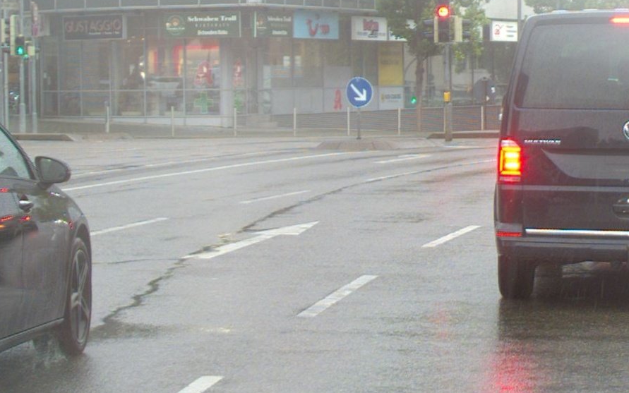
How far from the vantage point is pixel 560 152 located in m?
15.4

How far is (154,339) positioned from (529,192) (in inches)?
123

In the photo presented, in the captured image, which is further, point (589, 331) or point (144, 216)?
point (144, 216)

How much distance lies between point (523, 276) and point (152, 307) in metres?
2.41

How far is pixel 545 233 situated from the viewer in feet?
50.6

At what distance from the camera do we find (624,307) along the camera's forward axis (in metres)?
15.5

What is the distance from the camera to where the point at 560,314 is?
15.5 meters

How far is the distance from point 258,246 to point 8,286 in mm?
11147

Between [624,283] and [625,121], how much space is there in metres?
1.03

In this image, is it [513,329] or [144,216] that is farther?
[144,216]

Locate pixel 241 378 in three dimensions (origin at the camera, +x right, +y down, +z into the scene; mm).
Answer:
(-360, 890, 11940)

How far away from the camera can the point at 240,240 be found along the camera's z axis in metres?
21.5

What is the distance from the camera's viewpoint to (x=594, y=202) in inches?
604

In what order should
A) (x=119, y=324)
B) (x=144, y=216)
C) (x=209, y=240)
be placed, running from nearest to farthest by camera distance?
(x=119, y=324) → (x=209, y=240) → (x=144, y=216)

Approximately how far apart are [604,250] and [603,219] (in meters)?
0.24

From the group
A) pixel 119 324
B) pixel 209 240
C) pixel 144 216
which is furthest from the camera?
pixel 144 216

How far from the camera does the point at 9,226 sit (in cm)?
944

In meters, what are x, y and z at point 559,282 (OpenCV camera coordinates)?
(1.57, 0.55, 15.51)

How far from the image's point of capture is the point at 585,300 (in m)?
15.8

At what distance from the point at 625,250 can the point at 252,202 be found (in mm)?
11862

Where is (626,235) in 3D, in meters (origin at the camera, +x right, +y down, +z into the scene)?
(1.99, 0.25, 15.39)

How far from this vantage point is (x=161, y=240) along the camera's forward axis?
69.9 ft

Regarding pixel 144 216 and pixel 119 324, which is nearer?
pixel 119 324
